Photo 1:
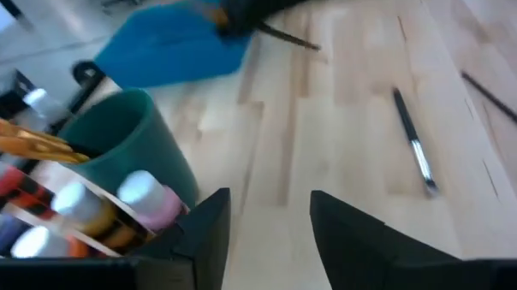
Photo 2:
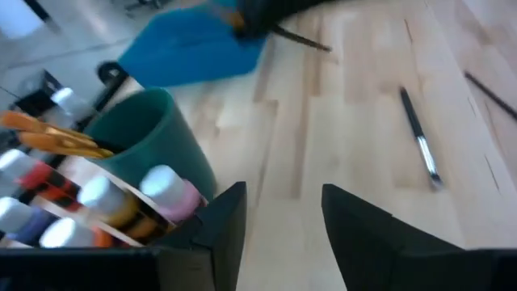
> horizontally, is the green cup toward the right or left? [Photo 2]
left
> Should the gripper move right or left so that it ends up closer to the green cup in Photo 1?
left
